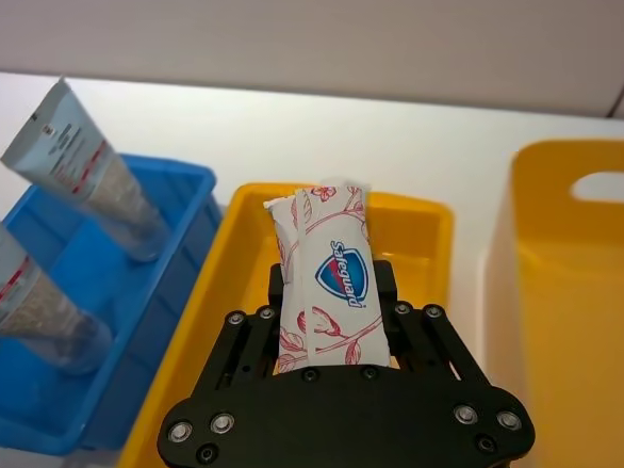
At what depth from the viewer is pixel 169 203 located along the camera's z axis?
413 mm

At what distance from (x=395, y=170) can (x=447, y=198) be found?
0.209 feet

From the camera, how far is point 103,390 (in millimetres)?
278

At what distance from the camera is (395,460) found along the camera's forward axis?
0.096 meters

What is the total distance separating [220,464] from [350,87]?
47.5 centimetres

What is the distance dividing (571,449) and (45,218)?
48.7 cm

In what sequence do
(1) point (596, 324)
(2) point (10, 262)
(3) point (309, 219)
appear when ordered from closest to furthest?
(3) point (309, 219) → (2) point (10, 262) → (1) point (596, 324)

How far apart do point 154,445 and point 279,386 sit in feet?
0.623

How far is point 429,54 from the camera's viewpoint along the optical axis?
1.458 ft

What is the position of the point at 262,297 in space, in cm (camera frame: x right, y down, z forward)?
(-4.4, 5.6, 37.0)

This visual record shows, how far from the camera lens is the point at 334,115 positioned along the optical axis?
19.81 inches

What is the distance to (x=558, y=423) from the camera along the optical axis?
291 millimetres

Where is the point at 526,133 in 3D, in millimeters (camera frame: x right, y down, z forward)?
(237, -111, 459)

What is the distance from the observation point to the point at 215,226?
397 mm

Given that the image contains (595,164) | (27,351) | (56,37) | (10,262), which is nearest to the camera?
(10,262)

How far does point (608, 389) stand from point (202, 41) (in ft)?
1.750

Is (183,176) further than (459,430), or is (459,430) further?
(183,176)

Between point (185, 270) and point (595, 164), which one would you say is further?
point (185, 270)

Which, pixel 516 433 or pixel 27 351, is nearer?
pixel 516 433

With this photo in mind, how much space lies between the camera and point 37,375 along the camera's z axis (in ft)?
1.186

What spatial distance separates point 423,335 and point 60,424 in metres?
0.327

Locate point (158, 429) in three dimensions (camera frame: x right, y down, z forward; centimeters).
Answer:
(-9.7, 12.4, 26.4)

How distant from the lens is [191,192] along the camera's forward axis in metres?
0.392
